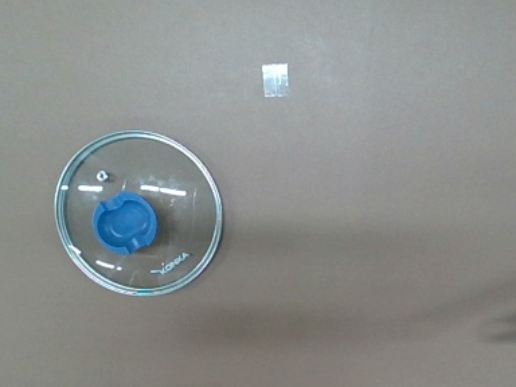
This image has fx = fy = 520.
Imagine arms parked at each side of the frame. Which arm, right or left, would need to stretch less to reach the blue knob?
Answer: left
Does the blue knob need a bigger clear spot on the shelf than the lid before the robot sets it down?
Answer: no
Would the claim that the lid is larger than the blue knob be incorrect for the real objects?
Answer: no
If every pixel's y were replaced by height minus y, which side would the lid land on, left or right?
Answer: left
